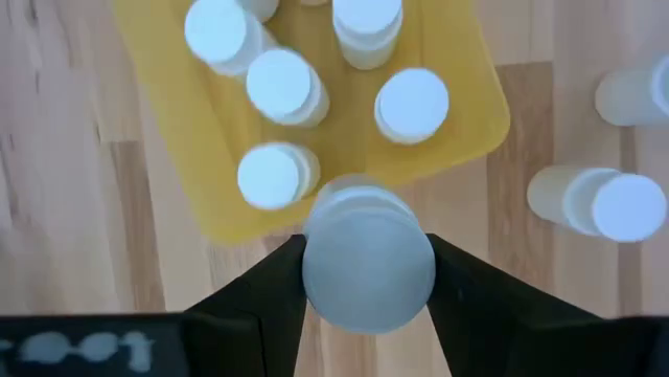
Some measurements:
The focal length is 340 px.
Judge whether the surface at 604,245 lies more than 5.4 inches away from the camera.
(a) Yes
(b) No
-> a
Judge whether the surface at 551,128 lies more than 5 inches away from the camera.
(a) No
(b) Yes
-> b
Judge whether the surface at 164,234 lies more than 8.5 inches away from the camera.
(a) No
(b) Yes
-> b
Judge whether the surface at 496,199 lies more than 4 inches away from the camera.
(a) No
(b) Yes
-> b
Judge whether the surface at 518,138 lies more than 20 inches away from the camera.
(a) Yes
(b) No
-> b
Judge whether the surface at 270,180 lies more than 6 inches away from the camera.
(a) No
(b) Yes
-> b
